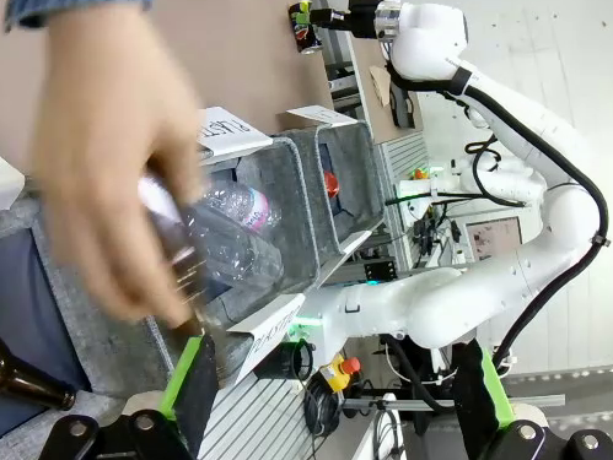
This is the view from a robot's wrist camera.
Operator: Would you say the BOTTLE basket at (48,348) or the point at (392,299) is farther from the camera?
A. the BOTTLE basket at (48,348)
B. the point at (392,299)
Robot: B. the point at (392,299)
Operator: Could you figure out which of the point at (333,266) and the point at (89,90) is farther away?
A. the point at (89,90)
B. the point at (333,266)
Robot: B. the point at (333,266)
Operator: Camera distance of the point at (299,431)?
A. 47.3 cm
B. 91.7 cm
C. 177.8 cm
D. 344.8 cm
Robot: B. 91.7 cm
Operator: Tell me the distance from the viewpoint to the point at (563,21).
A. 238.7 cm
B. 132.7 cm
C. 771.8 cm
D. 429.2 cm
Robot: A. 238.7 cm
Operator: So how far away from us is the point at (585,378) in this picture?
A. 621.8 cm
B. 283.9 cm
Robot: B. 283.9 cm
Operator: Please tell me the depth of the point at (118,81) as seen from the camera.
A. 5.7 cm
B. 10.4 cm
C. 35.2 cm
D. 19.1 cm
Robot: D. 19.1 cm
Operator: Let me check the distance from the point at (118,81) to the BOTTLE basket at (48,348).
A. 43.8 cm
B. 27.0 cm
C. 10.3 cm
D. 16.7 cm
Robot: B. 27.0 cm
